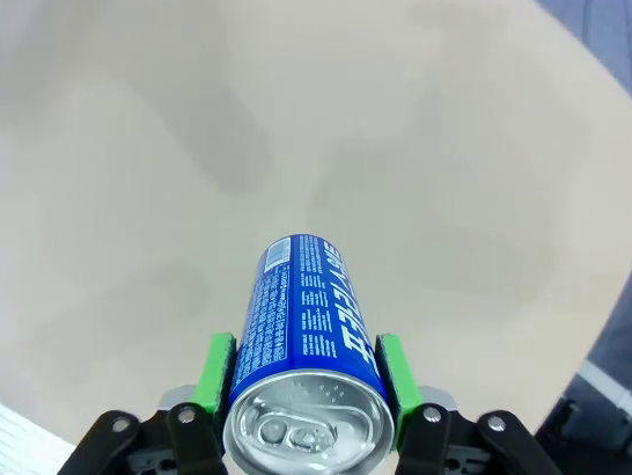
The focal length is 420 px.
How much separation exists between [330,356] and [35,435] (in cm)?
61.4

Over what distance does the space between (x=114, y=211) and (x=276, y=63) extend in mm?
172

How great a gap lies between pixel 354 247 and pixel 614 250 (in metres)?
0.299

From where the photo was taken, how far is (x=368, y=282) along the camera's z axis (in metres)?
0.345

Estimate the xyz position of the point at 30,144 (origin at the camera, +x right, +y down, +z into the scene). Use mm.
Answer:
(-237, -80, 285)

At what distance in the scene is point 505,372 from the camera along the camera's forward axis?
0.385 m

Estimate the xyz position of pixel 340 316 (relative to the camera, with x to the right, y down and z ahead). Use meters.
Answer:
(0.008, 0.025, 0.131)

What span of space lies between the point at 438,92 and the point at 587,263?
0.241m

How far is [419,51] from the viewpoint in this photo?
0.312 m

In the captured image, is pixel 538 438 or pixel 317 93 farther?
pixel 538 438

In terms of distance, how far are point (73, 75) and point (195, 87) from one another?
10.6cm

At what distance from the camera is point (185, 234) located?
1.042 ft

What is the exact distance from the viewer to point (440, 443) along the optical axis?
0.087 m

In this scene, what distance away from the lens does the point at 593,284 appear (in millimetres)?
380

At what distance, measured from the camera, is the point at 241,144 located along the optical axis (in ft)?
1.017

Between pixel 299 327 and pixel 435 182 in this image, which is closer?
pixel 299 327

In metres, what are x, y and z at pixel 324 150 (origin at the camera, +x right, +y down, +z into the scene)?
(0.007, -0.068, 0.319)

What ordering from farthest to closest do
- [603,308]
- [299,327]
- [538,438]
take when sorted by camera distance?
1. [538,438]
2. [603,308]
3. [299,327]

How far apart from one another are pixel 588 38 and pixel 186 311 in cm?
167.9

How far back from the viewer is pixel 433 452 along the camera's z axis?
0.275ft

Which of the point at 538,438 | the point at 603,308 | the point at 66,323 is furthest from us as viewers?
the point at 538,438

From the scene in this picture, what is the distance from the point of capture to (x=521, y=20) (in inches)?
12.41

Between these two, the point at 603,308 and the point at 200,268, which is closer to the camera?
the point at 200,268
